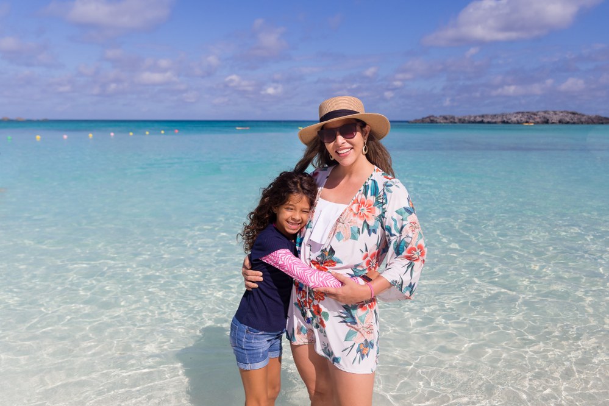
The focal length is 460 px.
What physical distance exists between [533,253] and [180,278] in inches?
205

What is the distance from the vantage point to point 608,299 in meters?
5.45

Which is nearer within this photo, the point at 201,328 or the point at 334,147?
the point at 334,147

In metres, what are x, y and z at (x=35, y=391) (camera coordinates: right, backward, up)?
(-2.22, -3.81, -1.55)

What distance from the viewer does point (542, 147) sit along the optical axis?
92.9 feet

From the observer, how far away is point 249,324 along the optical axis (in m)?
2.53

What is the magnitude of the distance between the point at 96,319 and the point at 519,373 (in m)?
4.29

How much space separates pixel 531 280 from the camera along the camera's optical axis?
6.05m

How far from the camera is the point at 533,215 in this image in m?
9.51

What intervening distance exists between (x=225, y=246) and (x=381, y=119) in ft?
17.6

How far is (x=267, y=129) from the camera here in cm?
7156

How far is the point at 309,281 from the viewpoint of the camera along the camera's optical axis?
7.41 ft

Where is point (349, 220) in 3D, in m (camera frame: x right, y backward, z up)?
(0.23, -2.37, -0.09)

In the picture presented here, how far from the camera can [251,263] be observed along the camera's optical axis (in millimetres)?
2551

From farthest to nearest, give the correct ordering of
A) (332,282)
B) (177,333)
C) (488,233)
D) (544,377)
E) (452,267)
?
(488,233) > (452,267) > (177,333) > (544,377) > (332,282)

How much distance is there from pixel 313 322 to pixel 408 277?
22.3 inches

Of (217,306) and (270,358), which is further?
(217,306)

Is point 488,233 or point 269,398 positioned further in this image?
point 488,233

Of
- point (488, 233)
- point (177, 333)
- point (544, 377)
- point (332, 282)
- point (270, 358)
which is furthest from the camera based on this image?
point (488, 233)

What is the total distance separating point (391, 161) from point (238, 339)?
4.39ft

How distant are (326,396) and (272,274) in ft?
2.64

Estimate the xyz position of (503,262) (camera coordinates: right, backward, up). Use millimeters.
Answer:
(2886, -6691, -861)

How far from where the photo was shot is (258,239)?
250 cm
